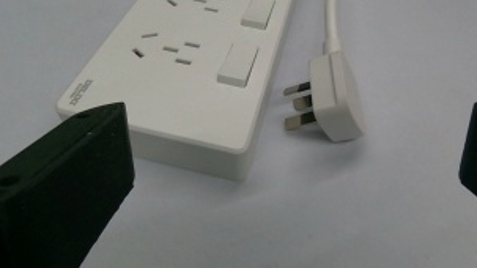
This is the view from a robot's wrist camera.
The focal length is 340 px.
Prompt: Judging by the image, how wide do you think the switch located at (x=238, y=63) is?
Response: 1.3 cm

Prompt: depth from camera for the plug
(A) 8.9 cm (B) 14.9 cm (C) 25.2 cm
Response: (B) 14.9 cm

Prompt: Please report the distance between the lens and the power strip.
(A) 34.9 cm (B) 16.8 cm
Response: (B) 16.8 cm

